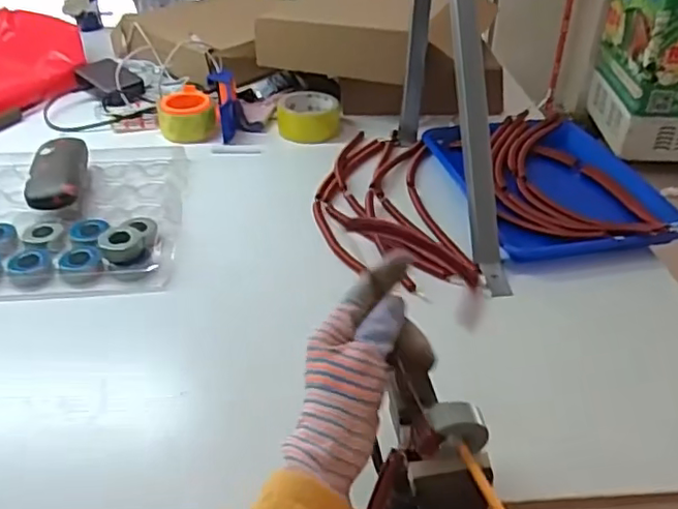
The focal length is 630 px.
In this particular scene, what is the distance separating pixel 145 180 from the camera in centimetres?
85.0

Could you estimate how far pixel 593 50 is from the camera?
8.477 ft

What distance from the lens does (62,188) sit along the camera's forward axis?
74.2cm

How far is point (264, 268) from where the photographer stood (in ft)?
3.21

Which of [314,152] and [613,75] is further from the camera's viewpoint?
[613,75]

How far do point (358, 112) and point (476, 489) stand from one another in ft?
2.56

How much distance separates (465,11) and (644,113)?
5.715ft

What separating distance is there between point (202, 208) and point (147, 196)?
0.12 meters

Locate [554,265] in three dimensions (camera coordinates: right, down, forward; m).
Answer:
(0.240, 0.012, 0.698)

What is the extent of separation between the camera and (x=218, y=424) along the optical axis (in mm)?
973

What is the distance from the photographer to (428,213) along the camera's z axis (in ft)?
2.58

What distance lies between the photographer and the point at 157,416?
93.5 cm

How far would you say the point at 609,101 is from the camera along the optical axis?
7.725ft

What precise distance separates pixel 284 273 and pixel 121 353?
0.881ft

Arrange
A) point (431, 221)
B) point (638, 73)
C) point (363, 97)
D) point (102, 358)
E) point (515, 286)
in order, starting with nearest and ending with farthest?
1. point (515, 286)
2. point (431, 221)
3. point (102, 358)
4. point (363, 97)
5. point (638, 73)

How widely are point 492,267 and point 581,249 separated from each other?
10.6 centimetres

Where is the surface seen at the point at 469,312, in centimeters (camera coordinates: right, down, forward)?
(10.8, 4.8, 51.7)

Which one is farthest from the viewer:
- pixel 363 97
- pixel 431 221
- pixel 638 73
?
pixel 638 73

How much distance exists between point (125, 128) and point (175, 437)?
485 mm

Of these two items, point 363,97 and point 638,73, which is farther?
point 638,73

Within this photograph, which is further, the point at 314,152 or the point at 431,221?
the point at 314,152

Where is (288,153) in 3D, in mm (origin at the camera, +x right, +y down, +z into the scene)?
(-77, -154, 957)

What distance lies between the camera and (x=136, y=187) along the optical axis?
83.5 cm
